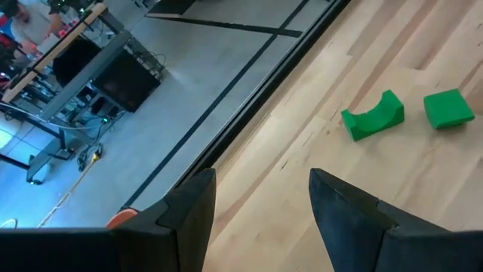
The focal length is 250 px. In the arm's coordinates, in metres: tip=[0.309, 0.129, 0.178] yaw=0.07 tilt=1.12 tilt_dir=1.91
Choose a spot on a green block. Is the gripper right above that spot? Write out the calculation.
Green block: pixel (448, 110)
Going straight down, the gripper lands at: (350, 267)
Error right in the picture ~ 0.135 m
Error up in the picture ~ 0.123 m
Picture right, in the arm's axes = (cos(yaw), sin(yaw)) = (cos(0.07), sin(0.07)) = (0.998, 0.070)
Picture up, in the arm's axes = (-sin(yaw), cos(yaw)) = (-0.070, 0.998)
Move = error right * picture right + error up * picture up = 0.135 * (0.998, 0.070) + 0.123 * (-0.070, 0.998) = (0.126, 0.132) m
Target = tip + move = (0.309, 0.129) + (0.126, 0.132) = (0.435, 0.261) m
Length of the move = sqrt(0.126**2 + 0.132**2) = 0.182 m
Lined up (within 0.02 m)? 0.182 >= 0.02, so no
